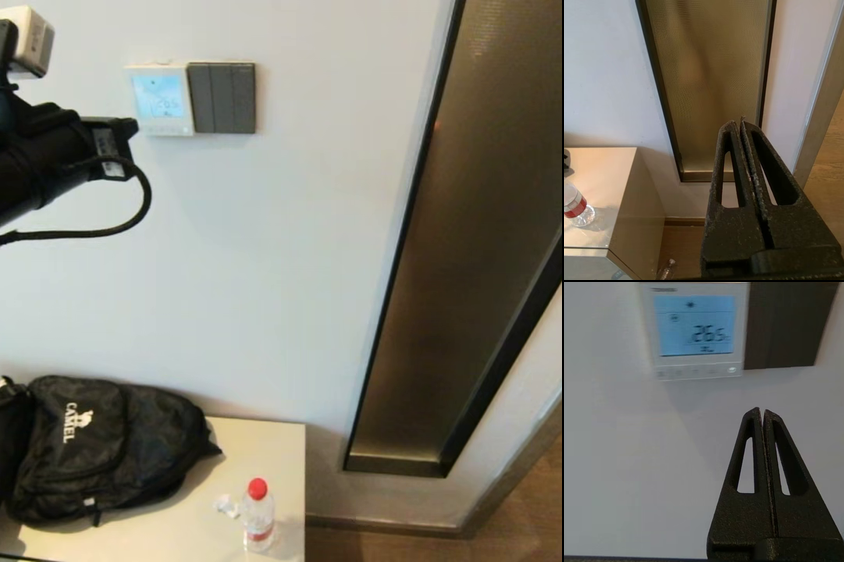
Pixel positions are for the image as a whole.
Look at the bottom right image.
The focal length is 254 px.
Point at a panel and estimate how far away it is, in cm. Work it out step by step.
Pixel: (694, 330)
Edges: (646, 331), (745, 331)
Size in the image = 745 - 646 = 99 px
Real size: about 8.3 cm
Depth = focal length * real size / size in the image = 254 * 8.3 / 99 = 21.3 cm
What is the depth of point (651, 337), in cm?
20.8
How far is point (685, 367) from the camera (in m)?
0.232
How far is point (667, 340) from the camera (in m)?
0.213
